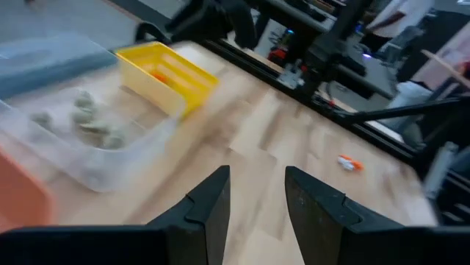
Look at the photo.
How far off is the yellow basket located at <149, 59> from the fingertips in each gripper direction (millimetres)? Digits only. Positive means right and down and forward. [-183, -34, 388]
